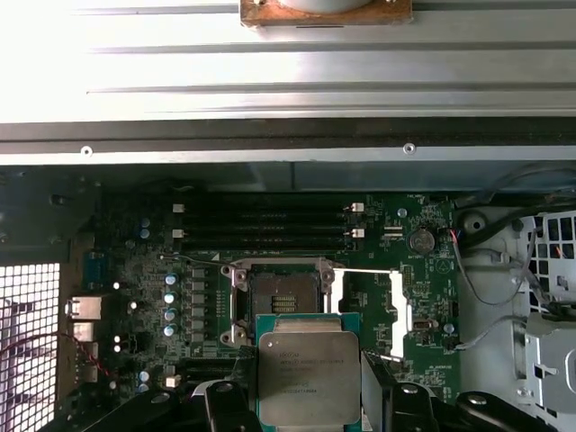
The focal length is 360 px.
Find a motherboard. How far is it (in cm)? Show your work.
Location: (189, 265)
Opposite edges: (102, 296), (456, 295)
Apparent span = √((456 - 102)² + (296 - 295)²) = 354 px
Real span ≈ 28.4 cm
Depth = focal length × real span / apparent span = 360 × 28.4 / 354 = 28.9 cm
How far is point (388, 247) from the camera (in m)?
0.29
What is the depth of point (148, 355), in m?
0.29
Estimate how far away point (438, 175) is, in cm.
23.3
